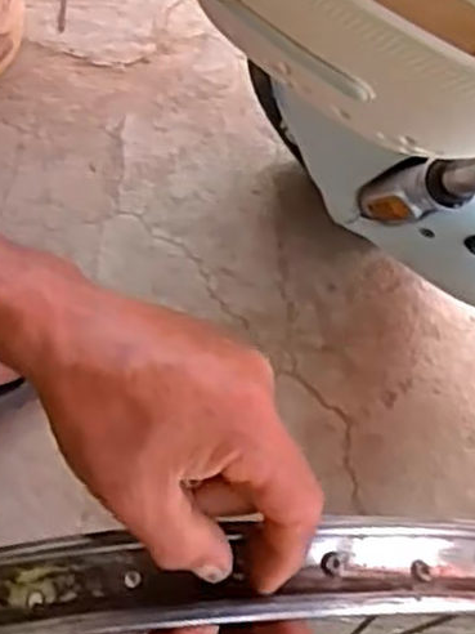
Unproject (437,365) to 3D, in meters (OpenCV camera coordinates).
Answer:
(0.212, 0.048, 1.005)

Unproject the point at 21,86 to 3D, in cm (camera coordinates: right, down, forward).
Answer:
(-27.1, -28.8, 106.6)

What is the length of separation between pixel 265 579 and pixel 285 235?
0.701 m

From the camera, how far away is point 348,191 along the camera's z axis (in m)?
0.830

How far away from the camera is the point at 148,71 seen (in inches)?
43.57

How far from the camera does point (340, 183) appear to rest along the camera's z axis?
830 mm

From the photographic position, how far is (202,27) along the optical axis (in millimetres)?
1142

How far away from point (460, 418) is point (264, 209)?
30.9 centimetres

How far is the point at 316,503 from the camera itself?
35.3 centimetres

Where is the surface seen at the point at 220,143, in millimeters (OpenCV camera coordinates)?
(-21, -215, 1084)

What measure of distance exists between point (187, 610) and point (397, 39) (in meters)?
0.242

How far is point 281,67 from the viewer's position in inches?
19.03

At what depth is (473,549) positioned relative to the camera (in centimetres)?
42.7

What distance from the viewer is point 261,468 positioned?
1.110 ft

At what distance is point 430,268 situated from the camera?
86.5 cm

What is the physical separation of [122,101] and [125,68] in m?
0.048

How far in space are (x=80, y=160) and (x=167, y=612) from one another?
29.62 inches
